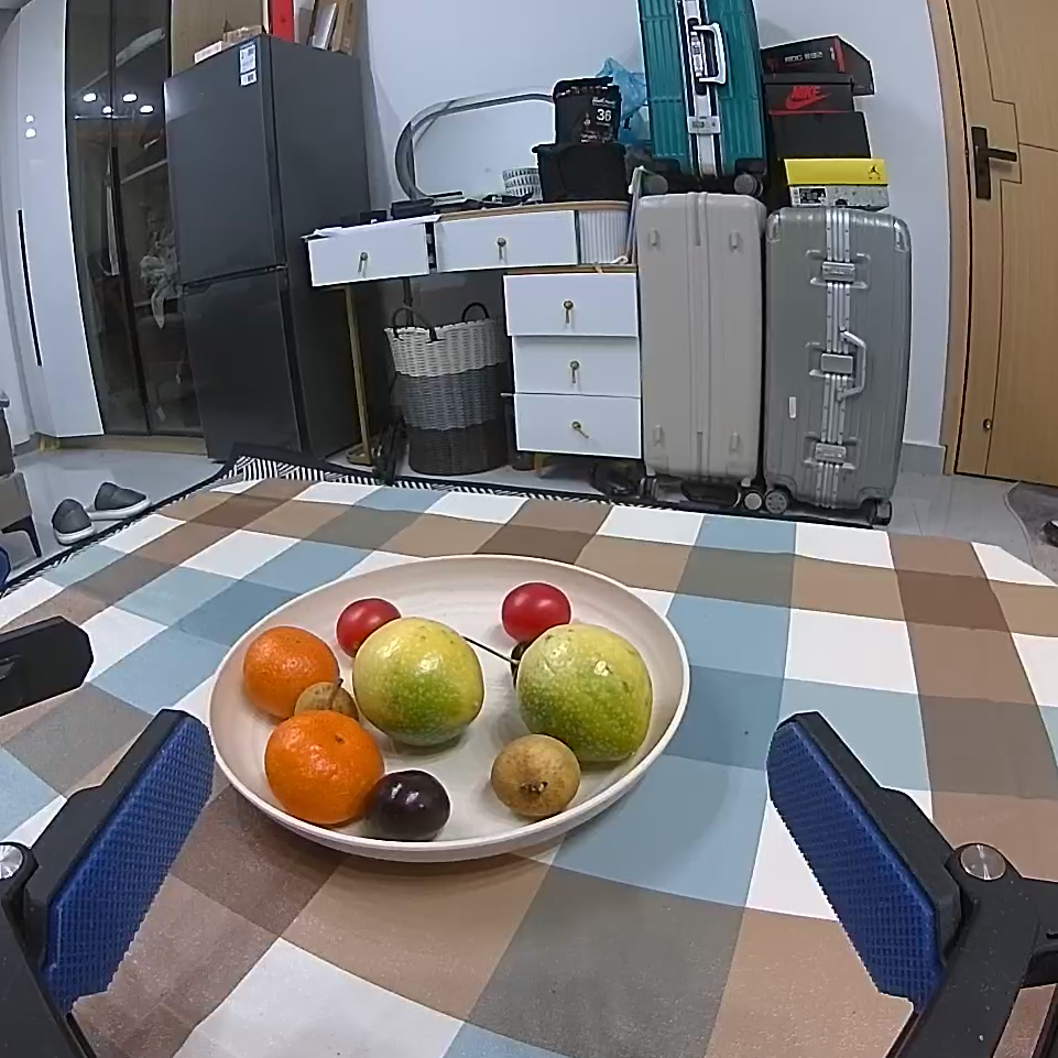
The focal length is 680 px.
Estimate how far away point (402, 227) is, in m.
1.669
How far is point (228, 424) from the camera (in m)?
2.272
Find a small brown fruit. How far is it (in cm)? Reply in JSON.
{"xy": [535, 776], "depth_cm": 21.0}
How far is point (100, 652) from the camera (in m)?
0.342
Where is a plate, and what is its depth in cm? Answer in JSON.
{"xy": [461, 592], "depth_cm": 35.6}
